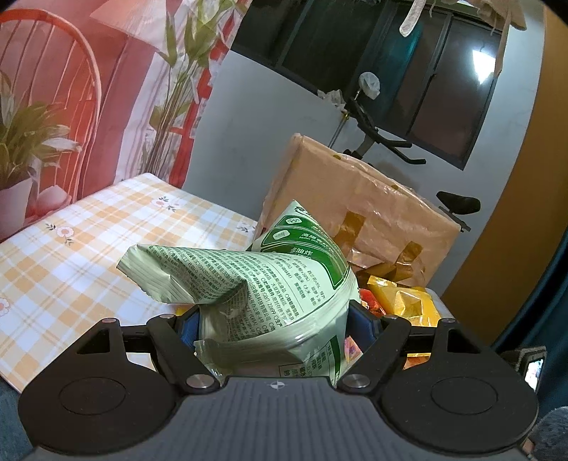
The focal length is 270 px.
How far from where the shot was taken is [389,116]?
1.648 metres

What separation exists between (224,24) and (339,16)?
51.98 inches

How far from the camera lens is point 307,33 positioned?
1277 mm

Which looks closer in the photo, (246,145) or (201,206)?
(201,206)

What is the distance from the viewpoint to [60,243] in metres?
0.271

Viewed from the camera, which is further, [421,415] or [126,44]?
[126,44]

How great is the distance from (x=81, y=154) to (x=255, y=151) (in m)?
1.129

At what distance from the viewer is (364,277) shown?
0.388 meters

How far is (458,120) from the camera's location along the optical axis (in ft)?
4.119

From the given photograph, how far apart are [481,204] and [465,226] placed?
29.2 cm

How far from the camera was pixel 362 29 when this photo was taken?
4.805ft

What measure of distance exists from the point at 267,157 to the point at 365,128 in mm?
592

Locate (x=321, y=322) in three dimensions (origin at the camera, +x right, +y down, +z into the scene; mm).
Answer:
(19, 35, 107)

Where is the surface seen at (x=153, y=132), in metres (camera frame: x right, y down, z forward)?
(-0.322, -0.285, 0.603)

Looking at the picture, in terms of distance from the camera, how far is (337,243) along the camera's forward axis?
36.7 cm

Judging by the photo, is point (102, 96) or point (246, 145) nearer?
point (102, 96)

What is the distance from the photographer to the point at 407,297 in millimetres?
327
